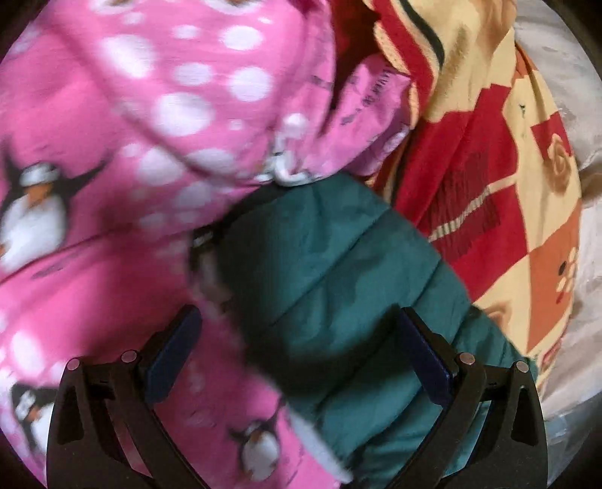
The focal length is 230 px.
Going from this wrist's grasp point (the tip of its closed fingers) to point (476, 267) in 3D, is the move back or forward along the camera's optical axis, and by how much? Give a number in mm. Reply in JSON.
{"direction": "forward", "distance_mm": 87}

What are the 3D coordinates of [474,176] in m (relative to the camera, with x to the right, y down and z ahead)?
(0.180, -0.072, 0.180)

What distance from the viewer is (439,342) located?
7.5 cm

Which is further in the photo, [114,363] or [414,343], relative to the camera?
[414,343]

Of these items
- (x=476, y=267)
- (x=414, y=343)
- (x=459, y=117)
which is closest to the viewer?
(x=414, y=343)

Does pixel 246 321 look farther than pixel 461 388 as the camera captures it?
Yes

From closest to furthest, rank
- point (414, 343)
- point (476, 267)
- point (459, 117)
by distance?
1. point (414, 343)
2. point (459, 117)
3. point (476, 267)

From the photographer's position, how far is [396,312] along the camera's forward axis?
0.11 metres

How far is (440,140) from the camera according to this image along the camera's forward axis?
14.7cm

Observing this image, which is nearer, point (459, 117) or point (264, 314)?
point (264, 314)

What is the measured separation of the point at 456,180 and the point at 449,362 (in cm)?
18.0

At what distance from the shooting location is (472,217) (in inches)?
7.76

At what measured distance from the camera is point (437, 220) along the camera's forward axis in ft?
0.61

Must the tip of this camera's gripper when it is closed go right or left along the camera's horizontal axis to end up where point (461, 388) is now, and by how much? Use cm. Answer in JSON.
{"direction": "right", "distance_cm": 5.2}

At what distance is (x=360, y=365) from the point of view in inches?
3.81

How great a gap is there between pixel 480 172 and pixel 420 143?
4.31 inches

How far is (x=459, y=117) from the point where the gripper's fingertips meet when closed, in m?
0.20

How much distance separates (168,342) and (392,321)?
0.10 m

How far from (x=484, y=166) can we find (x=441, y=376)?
233 mm

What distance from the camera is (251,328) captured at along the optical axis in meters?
0.10

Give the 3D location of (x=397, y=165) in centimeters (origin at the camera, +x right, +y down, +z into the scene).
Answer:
(7.2, -5.9, 15.1)

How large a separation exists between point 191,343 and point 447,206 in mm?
225

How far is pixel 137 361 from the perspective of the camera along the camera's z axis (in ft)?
0.20

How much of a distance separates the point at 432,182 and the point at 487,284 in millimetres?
180

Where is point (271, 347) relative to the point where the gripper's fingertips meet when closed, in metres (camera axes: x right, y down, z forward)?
(-0.012, 0.011, -0.031)

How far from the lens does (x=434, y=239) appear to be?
19.4 cm

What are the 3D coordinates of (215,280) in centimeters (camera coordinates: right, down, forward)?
(-4.0, 1.6, 10.7)
